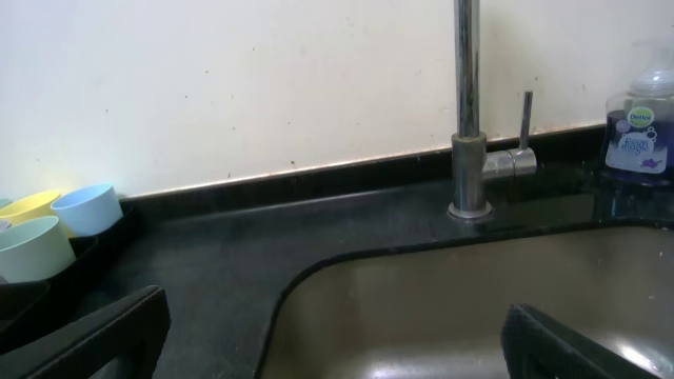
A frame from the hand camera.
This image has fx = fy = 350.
### Judging by the camera image, is 'the gripper is not to the left of the chrome faucet located at (478, 166)' false or true?
False

### If the gripper sweeps from the far left of the camera view to the far right, does it pass the thin lever located at (530, 93) after or before passing its current position?
After

### Which sideways direction, right or left, would bring the gripper nearer to the thin lever located at (530, 93) as the camera sees it?
Right

